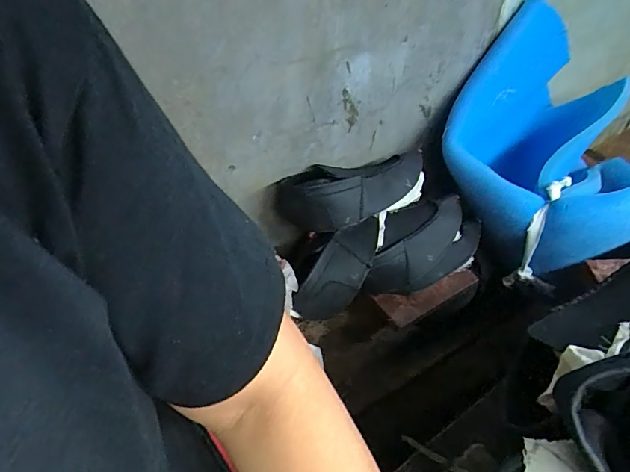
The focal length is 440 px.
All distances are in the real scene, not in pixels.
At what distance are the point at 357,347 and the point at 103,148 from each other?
0.732m

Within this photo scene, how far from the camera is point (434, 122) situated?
2.966ft

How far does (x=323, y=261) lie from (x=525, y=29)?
1.951 feet

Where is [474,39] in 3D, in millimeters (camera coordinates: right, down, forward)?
(301, -373, 832)

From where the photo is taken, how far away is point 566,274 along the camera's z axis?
75.6 cm

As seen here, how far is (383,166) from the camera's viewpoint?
78.4 cm

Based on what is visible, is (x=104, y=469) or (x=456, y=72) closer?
(x=104, y=469)

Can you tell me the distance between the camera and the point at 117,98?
0.147 meters

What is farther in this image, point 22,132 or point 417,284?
point 417,284

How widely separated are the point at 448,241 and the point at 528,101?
1.426 ft

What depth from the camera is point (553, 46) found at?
0.875 metres

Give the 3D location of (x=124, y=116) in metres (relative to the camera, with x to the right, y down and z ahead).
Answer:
(-0.065, -0.041, 0.149)

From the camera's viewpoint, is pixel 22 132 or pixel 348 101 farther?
pixel 348 101

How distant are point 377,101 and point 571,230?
393 millimetres

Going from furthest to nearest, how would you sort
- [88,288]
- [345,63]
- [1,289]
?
[345,63] → [88,288] → [1,289]

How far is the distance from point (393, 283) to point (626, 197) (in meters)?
0.387

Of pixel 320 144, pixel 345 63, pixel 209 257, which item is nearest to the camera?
pixel 209 257

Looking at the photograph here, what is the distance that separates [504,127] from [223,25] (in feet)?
2.175

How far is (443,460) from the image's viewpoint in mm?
411

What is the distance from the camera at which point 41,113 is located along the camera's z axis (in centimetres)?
12.4

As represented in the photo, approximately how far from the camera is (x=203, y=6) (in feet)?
1.757

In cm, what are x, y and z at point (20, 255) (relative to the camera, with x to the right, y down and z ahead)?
(-8.2, 0.5, 12.2)

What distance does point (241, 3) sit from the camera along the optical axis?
550 millimetres
